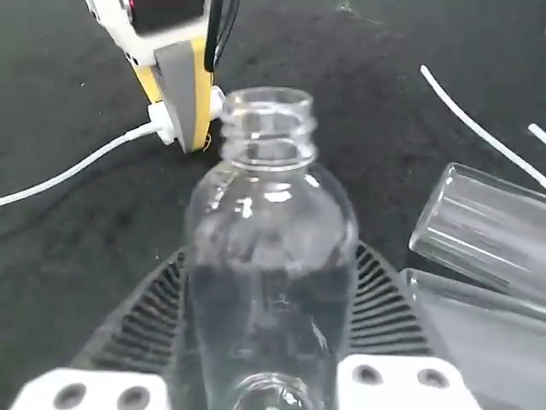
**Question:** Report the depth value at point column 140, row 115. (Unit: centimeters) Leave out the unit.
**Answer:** 24.5

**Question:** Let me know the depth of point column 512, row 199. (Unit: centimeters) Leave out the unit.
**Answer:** 15.5

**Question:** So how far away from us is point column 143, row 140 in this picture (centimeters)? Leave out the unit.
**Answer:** 23.2

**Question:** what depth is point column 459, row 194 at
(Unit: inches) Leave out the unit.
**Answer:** 6.1

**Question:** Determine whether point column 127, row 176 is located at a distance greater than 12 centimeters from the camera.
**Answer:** yep

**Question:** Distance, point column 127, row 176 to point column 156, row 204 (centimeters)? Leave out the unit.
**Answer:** 2.8

